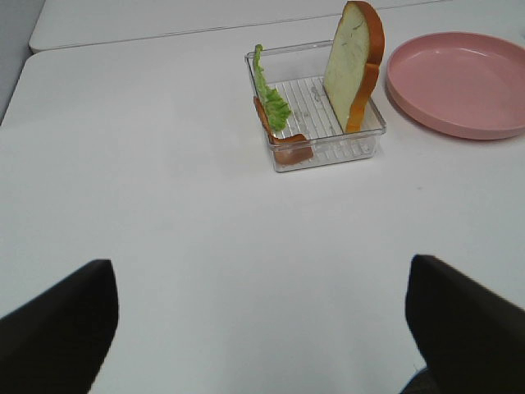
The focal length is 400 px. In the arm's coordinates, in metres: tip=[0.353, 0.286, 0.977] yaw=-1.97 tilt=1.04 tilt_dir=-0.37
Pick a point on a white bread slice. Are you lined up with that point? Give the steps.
White bread slice: at (358, 48)
Spot straight below the gripper: below the image
Error right in the image ≈ 0.107 m
Error up in the image ≈ 0.348 m
Image right, in the arm's axes = (cos(yaw), sin(yaw)) = (cos(-1.97), sin(-1.97)) = (-0.389, -0.921)
Image up, in the arm's axes = (-sin(yaw), cos(yaw)) = (0.921, -0.389)
Move = error right × image right + error up × image up = 0.107 × (-0.389, -0.921) + 0.348 × (0.921, -0.389) = (0.279, -0.234) m
Target = tip + move = (0.353, 0.286) + (0.279, -0.234) = (0.632, 0.052) m
Length of the move = √(0.279² + (-0.234)²) = 0.364 m
Lined up (within 0.02 m)? 0.364 ≥ 0.02, so no
